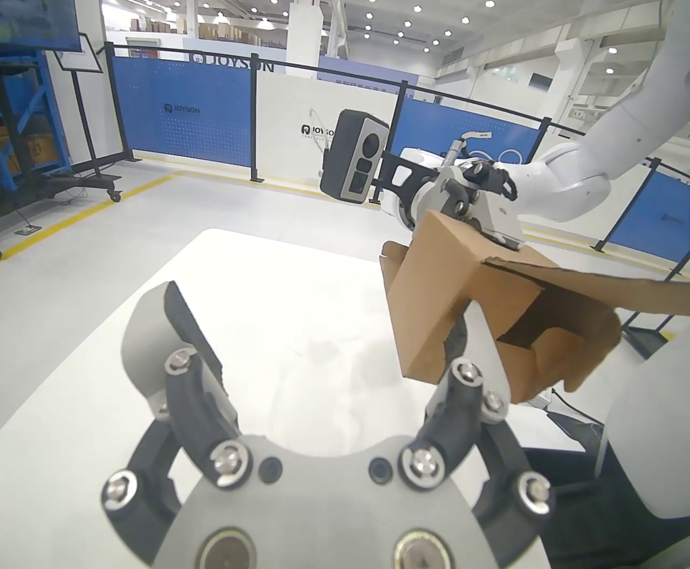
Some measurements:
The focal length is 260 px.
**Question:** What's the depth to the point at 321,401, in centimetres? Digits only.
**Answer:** 34.6

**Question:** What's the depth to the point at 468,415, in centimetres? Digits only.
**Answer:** 7.1

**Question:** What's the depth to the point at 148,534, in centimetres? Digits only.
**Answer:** 5.5

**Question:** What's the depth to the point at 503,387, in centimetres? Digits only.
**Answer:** 8.0

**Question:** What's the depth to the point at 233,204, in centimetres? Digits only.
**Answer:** 238.4

